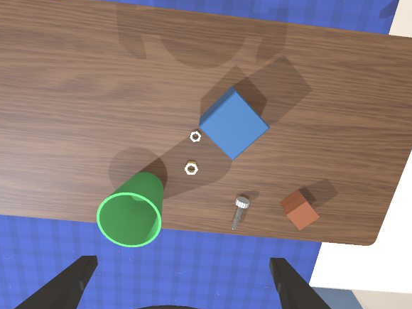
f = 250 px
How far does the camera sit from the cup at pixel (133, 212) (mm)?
348 mm
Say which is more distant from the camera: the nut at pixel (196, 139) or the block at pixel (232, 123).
the nut
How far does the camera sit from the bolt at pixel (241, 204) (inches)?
13.8 in
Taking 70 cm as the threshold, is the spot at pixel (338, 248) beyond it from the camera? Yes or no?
yes
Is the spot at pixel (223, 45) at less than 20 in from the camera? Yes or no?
yes
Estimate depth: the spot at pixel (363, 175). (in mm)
355 mm
